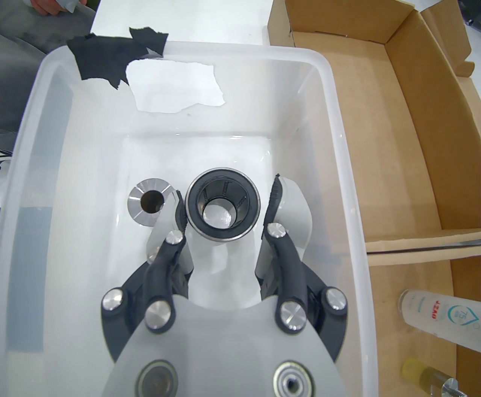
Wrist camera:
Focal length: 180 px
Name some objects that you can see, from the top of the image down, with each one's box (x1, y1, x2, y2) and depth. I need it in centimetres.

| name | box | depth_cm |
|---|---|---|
| black tape | [67, 27, 168, 89] | 11.8 |
| clear plastic bin | [0, 42, 378, 397] | 13.6 |
| white paper piece | [126, 59, 225, 113] | 14.4 |
| silver metal ring | [127, 178, 174, 227] | 13.6 |

